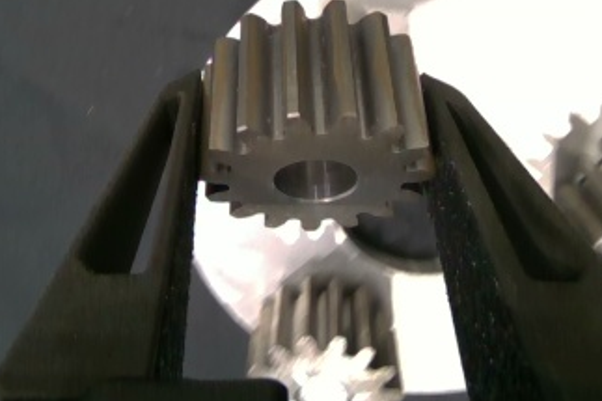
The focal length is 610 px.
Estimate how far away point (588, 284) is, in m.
0.07
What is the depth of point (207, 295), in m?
0.19
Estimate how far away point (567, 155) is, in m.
0.15
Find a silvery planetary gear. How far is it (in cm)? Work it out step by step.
Pixel: (317, 150)
Opposite edges: (205, 119), (423, 110)
Size in the image = √((423 - 205)² + (119 - 110)²) = 218 px
Physical size ≈ 3.8 cm
Depth = focal length × physical size / size in the image = 610 × 3.8 / 218 = 10.6 cm
